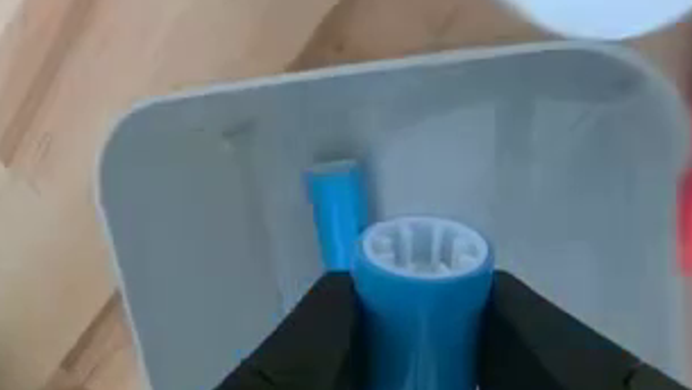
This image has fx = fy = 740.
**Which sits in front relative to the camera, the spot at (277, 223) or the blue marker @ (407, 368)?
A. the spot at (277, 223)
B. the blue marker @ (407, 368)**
B

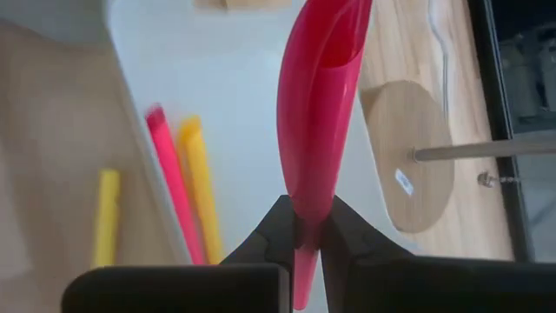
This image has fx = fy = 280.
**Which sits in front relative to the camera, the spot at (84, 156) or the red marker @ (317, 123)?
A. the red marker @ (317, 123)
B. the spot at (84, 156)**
A

